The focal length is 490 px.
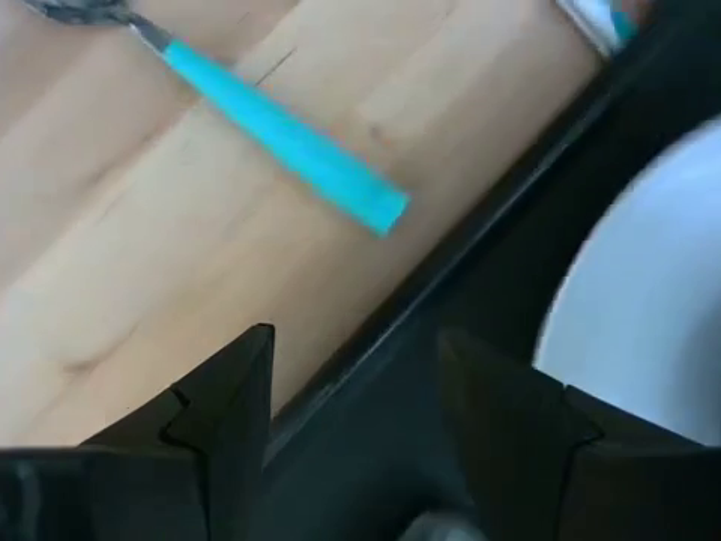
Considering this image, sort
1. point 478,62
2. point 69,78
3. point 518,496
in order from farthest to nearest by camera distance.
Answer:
point 478,62
point 69,78
point 518,496

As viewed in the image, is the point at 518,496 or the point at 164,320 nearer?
the point at 518,496

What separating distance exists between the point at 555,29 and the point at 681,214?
0.095 m

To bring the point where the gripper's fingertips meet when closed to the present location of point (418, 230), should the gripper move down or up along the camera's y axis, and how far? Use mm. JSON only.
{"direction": "up", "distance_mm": 35}

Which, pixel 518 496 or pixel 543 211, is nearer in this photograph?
pixel 518 496

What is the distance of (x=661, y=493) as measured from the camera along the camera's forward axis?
4.8 centimetres

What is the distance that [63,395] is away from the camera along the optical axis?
0.616ft

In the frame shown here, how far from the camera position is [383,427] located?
206 mm

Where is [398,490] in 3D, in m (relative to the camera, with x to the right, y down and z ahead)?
(0.016, 0.093, 0.208)

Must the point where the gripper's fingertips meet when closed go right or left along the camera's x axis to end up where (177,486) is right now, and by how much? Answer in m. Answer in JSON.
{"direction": "left", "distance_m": 0.022}

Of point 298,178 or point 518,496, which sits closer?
point 518,496

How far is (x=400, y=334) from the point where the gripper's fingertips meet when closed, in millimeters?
90

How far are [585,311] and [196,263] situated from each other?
0.528ft

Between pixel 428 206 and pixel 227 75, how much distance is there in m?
0.096

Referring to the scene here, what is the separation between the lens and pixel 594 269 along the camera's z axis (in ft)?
0.681

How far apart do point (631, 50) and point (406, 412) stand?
172 millimetres

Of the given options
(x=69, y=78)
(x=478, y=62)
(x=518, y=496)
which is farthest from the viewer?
(x=478, y=62)

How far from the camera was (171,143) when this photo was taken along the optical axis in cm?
19.2

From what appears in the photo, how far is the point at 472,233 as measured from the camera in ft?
0.625

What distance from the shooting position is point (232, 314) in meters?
0.198

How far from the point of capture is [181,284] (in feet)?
0.637

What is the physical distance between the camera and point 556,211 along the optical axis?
0.709ft

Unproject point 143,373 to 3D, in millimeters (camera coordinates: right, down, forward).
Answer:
(-89, 42, 193)

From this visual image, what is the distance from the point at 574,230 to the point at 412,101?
0.089 metres

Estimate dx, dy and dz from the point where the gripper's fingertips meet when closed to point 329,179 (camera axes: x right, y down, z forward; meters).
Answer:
(-0.014, -0.054, 0.082)

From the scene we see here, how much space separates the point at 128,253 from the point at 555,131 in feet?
0.576

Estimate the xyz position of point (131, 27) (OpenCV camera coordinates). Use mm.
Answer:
(-91, -96, 185)
